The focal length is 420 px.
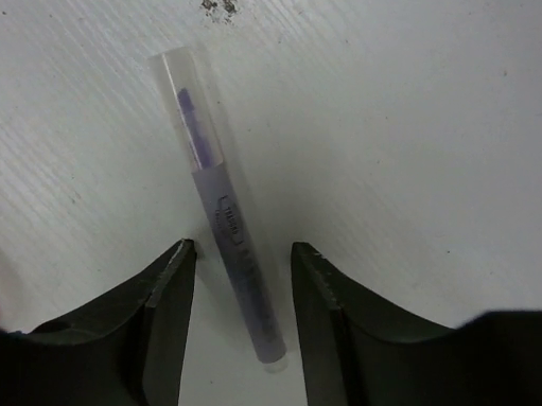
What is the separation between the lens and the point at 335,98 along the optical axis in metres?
0.138

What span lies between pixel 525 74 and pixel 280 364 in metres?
0.134

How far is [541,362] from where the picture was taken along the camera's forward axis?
33 millimetres

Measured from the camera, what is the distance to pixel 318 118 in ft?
0.458

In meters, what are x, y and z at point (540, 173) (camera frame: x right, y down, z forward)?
(0.093, -0.010, 0.149)

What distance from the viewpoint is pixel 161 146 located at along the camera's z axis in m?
0.139

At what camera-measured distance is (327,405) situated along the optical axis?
91mm

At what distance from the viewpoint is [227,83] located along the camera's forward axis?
135mm

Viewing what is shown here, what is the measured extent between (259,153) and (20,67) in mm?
83

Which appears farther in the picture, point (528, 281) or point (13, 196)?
point (528, 281)

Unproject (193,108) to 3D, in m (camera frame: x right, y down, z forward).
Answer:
(-0.026, -0.031, 0.136)

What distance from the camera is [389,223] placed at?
15.1cm

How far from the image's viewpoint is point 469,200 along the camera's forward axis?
5.93 inches

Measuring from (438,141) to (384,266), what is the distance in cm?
4.8

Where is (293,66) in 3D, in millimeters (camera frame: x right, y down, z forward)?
(7, -44, 134)

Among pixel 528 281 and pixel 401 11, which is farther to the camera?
pixel 528 281

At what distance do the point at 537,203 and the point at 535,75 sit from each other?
0.044 m

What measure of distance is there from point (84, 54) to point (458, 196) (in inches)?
5.32

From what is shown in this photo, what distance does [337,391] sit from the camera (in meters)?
0.080

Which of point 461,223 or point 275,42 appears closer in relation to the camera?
point 275,42
